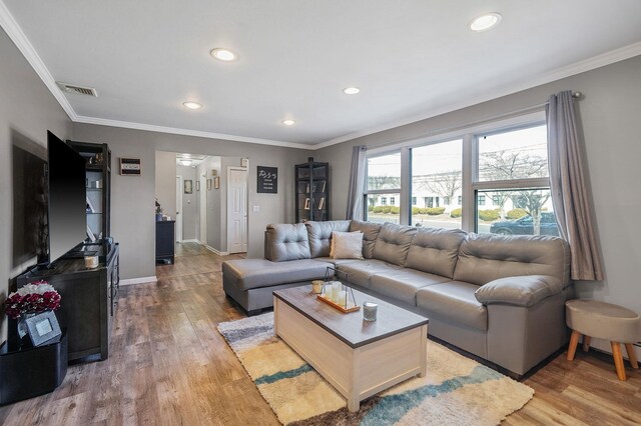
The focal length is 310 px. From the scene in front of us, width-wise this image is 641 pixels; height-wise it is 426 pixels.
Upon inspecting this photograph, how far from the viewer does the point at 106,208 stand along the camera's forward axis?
3.77 metres

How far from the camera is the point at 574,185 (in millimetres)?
2473

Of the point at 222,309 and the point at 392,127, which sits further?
the point at 392,127

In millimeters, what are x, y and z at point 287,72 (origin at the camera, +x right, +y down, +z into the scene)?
(-284, -1226, 2660)

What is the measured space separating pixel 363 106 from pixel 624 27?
220 centimetres

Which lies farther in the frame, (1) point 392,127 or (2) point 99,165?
(1) point 392,127

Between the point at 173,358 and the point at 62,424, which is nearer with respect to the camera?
the point at 62,424

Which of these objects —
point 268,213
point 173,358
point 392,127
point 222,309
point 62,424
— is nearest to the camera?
point 62,424

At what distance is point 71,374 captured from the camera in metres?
2.12

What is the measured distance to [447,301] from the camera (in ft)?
7.88

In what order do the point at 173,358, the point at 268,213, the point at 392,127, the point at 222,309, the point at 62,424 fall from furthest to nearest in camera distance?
the point at 268,213, the point at 392,127, the point at 222,309, the point at 173,358, the point at 62,424

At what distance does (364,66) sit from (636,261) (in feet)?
8.40

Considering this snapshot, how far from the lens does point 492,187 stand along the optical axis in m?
3.24

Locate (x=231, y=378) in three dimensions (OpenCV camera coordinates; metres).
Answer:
(-0.60, 1.13, 2.08)

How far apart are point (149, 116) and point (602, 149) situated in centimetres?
479

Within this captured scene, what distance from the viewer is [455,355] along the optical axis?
7.73ft

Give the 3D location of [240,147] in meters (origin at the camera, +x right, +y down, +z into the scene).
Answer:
(-1.37, -1.13, 5.27)

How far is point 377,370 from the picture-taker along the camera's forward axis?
6.00ft

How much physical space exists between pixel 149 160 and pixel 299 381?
12.8 feet

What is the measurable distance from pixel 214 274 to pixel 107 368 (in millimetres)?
2919

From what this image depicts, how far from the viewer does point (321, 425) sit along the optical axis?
1.61 meters

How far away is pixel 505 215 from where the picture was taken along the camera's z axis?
3.19m

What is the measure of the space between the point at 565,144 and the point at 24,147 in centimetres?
427
